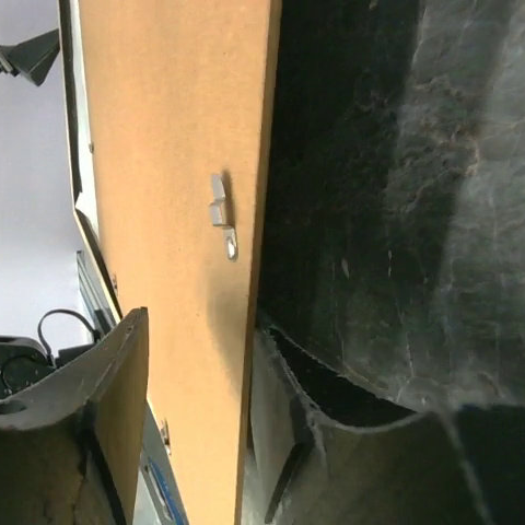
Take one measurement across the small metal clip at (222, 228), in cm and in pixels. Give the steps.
True size ≈ 2.5 cm
Edges: (212, 174), (229, 260)
Size in the image = √((229 - 212)² + (260 - 174)²) = 88 px
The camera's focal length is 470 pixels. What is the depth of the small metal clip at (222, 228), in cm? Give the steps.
Distance from the camera = focal length · true size / size in the image = 470 · 2.5 / 88 = 13.4 cm
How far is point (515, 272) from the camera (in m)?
0.098
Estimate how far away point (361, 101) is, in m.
0.133
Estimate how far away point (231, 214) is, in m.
0.125
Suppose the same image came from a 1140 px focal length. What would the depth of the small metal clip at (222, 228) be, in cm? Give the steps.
Distance from the camera = focal length · true size / size in the image = 1140 · 2.5 / 88 = 32.4 cm
